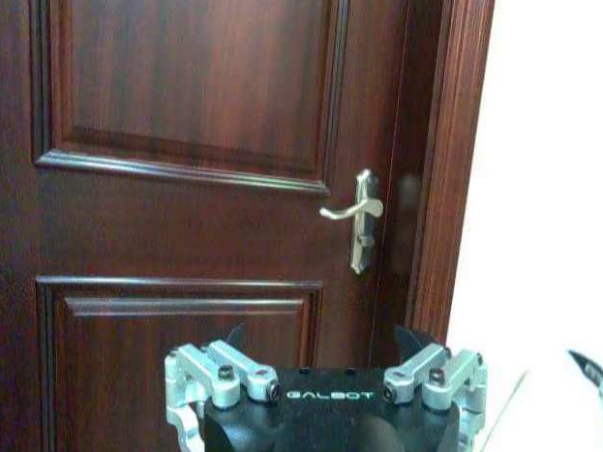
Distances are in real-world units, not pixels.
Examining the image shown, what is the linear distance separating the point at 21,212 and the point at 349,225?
506mm

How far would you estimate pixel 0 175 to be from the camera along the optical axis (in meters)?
0.430

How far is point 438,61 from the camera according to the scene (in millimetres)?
490

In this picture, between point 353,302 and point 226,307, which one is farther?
point 353,302

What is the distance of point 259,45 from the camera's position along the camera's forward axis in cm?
50.4

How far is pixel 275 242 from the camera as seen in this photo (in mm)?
551

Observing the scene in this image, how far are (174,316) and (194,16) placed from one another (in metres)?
0.355

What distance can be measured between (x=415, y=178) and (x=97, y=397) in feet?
1.939

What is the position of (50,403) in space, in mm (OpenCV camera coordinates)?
(-394, 209, 491)

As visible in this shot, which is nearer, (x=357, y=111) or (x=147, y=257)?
(x=147, y=257)

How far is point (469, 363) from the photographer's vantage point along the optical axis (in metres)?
0.135

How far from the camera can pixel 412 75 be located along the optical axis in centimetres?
54.2

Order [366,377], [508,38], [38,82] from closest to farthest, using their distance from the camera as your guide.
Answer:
[366,377], [38,82], [508,38]

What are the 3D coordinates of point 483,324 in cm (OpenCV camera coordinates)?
(34.9, 14.2, 59.2)

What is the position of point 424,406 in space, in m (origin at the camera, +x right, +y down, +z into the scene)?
(0.048, 0.053, 0.122)

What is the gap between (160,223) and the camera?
494 millimetres

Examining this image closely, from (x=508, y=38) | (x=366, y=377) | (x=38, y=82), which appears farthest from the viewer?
(x=508, y=38)

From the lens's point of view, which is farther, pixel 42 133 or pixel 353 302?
pixel 353 302

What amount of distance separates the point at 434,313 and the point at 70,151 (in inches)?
23.30

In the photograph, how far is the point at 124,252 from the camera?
48.5 cm

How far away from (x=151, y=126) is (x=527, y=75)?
633 millimetres

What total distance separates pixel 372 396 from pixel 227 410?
58 millimetres

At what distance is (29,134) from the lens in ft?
1.420
